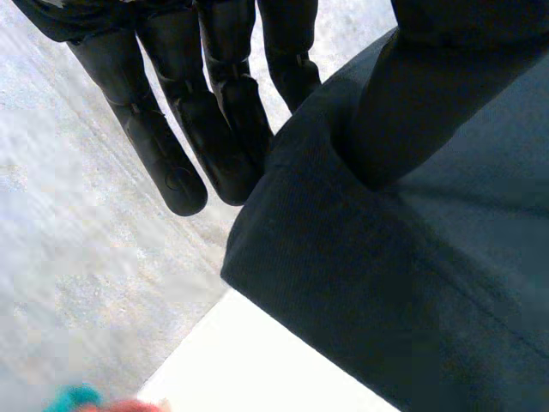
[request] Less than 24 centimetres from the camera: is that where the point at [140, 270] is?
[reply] No
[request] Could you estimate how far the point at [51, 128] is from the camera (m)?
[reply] Around 0.527 metres
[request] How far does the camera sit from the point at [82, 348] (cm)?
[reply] Around 52.9 centimetres
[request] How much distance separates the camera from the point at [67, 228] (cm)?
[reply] Around 53.0 centimetres
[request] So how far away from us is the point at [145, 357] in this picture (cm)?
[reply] Around 57.7 centimetres
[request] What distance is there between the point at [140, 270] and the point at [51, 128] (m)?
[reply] Around 0.270 metres
